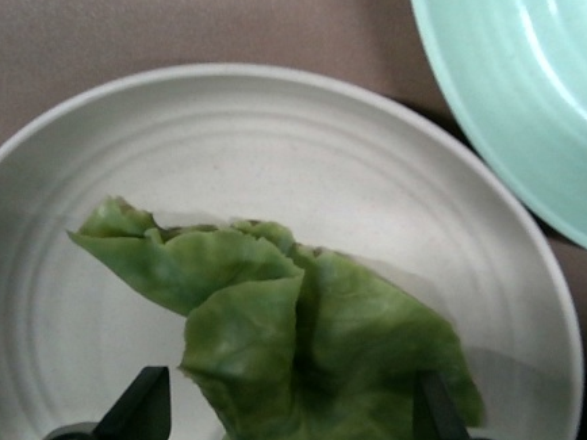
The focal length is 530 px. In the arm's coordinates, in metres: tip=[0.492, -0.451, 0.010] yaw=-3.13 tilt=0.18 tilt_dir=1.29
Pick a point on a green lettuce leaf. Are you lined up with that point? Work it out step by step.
Green lettuce leaf: at (321, 383)
Where the gripper would land: (291, 404)
Offset right in the picture ≈ 0.010 m
Offset up in the picture ≈ 0.008 m
Picture right, in the arm's axes = (cos(yaw), sin(yaw)) = (cos(-3.13), sin(-3.13)) = (-1.000, -0.012)
Picture up, in the arm's axes = (-sin(yaw), cos(yaw)) = (0.012, -1.000)
Move = offset right × picture right + offset up × picture up = 0.010 × (-1.000, -0.012) + 0.008 × (0.012, -1.000) = (-0.010, -0.008) m
Goal = tip + move = (0.492, -0.451) + (-0.010, -0.008) = (0.482, -0.459) m
Distance to move = √((-0.010)² + (-0.008)²) = 0.013 m
Lined up (within 0.02 m)? 0.013 < 0.02, so yes
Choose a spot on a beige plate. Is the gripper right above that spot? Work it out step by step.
Beige plate: at (23, 202)
Where the gripper would land: (291, 404)
Offset right in the picture ≈ -0.074 m
Offset up in the picture ≈ 0.067 m
Picture right, in the arm's axes = (cos(yaw), sin(yaw)) = (cos(-3.13), sin(-3.13)) = (-1.000, -0.012)
Picture up, in the arm's axes = (-sin(yaw), cos(yaw)) = (0.012, -1.000)
Move = offset right × picture right + offset up × picture up = -0.074 × (-1.000, -0.012) + 0.067 × (0.012, -1.000) = (0.075, -0.066) m
Goal = tip + move = (0.492, -0.451) + (0.075, -0.066) = (0.567, -0.517) m
Distance to move = √(0.075² + (-0.066)²) = 0.100 m
Lined up (within 0.02 m)? 0.100 ≥ 0.02, so no
